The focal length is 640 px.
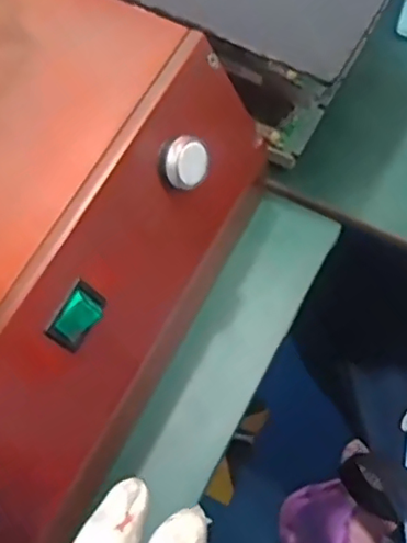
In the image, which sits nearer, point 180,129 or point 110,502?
point 110,502

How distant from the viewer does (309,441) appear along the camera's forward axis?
115.4 cm

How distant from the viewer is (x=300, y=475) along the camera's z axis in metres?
1.14

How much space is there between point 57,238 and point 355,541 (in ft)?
1.61

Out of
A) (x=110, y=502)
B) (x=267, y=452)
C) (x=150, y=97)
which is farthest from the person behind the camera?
(x=267, y=452)

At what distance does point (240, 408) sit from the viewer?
0.42 metres

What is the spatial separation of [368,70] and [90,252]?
0.30 m

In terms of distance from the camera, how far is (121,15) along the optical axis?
34.4 centimetres

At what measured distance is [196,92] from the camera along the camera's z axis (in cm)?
34.4

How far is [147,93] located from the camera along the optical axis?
1.077ft

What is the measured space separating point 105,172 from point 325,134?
23.0 centimetres

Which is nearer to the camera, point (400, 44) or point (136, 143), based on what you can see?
point (136, 143)

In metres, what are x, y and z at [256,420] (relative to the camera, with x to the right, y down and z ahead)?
(0.096, 0.266, 1.163)

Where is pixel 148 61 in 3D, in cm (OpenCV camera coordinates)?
(-2.8, -11.0, 33.1)

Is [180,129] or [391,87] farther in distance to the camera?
[391,87]

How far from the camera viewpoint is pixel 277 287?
45.3cm

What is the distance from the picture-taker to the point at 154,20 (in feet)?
1.14

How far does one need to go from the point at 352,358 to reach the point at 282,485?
579 millimetres

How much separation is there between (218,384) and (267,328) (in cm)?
5.2

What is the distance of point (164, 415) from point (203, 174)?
6.20 inches

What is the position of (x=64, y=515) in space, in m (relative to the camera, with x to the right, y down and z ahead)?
(-0.071, 0.125, 0.341)

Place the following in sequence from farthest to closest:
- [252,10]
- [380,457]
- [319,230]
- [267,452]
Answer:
[267,452] > [380,457] > [319,230] > [252,10]

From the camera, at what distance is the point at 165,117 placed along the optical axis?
33.5 cm
